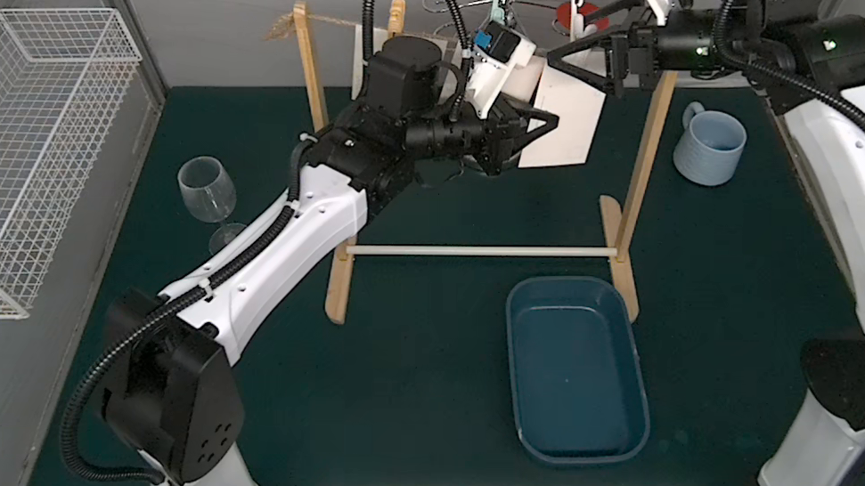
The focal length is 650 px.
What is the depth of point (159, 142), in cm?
116.5
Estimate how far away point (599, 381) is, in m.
0.882
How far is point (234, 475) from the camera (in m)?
0.578
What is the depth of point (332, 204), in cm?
54.6
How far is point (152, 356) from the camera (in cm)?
49.8
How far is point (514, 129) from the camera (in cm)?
64.7
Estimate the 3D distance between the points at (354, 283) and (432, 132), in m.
0.409
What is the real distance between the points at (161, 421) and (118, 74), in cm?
46.8
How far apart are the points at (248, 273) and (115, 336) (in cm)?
9.8
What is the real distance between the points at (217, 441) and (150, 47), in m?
0.879
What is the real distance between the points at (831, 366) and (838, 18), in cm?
27.4
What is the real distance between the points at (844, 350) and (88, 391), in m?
0.537
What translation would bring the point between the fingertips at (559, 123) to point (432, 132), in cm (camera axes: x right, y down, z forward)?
-14.0, 1.2, -7.4
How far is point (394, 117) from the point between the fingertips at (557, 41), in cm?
19.4
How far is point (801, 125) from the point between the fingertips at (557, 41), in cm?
25.0
